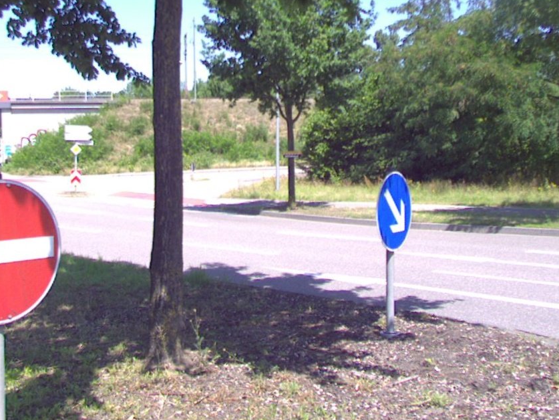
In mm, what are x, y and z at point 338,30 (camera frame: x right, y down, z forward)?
(1742, -5171, 19701)

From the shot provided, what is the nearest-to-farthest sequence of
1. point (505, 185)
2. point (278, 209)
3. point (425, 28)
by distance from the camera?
point (278, 209), point (505, 185), point (425, 28)

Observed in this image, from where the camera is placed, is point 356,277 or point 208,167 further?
point 208,167

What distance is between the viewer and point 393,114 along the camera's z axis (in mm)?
34169

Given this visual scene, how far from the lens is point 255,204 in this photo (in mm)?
26295

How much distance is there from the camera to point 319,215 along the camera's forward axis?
1996 centimetres

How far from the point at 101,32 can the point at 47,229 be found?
10.7 metres

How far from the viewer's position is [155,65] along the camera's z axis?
4199 mm

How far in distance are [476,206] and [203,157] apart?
38.0 m

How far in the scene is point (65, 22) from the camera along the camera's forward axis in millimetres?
6190

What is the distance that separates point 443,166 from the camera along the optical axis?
3020 centimetres

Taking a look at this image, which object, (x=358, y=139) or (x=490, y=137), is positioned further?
(x=358, y=139)

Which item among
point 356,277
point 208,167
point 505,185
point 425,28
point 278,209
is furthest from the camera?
point 208,167

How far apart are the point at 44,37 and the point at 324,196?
67.9 feet

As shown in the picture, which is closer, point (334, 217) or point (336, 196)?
point (334, 217)

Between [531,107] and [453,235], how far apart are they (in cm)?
1065

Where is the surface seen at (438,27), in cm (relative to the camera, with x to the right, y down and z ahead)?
(705, -794, 3001)

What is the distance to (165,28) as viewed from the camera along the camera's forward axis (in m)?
4.16

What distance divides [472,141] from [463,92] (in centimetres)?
190

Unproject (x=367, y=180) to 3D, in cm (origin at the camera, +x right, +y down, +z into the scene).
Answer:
(355, -118, 2757)

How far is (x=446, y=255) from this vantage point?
11.4 m

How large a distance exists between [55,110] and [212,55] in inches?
1795

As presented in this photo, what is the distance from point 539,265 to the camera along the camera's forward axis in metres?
10.2
